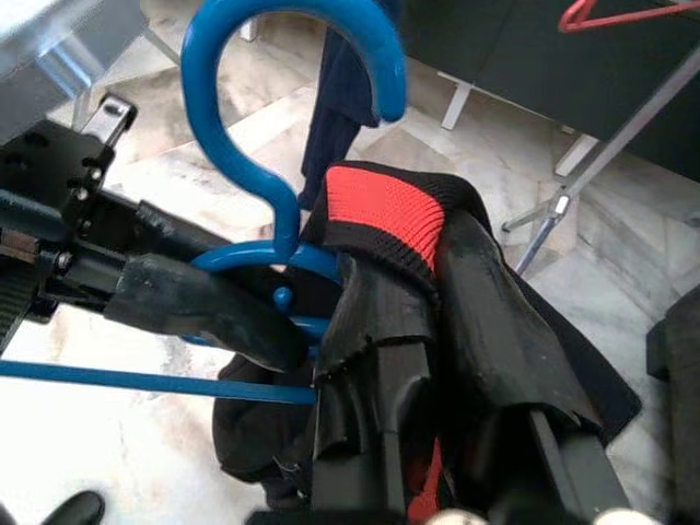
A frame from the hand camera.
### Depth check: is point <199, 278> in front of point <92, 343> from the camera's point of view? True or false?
True

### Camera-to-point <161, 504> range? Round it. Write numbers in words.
Thirty inches

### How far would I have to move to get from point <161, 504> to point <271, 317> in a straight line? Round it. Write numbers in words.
Thirty-one inches

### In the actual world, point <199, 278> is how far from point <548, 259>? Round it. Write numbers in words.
Forty-six inches

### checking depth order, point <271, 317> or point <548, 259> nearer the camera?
Point <271, 317>

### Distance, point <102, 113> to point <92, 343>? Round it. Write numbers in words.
Thirty-four inches

